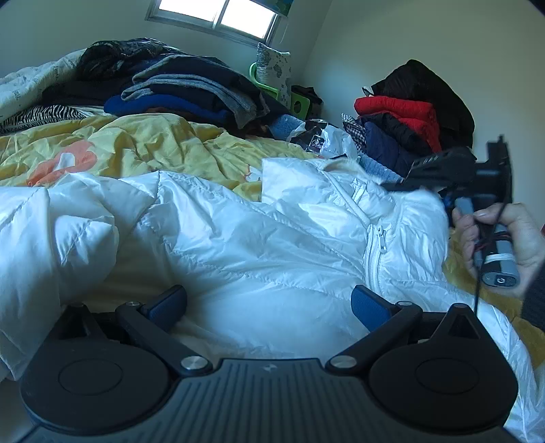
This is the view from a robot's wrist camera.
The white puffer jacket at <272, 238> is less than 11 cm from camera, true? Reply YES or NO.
NO
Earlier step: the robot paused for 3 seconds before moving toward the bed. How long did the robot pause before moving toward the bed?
It paused for 3 seconds.
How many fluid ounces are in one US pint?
There are 16 US fluid ounces in one US pint.
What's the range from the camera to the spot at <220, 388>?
4.8 cm
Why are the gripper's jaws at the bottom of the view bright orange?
They aren't orange; the gripper's jaws at the bottom are black.
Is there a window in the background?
Yes, near the top.
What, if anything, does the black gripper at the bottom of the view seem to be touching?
It seems to be up against the shiny white puffy fabric in front of it, though it isn't clear that it has a grip on it.
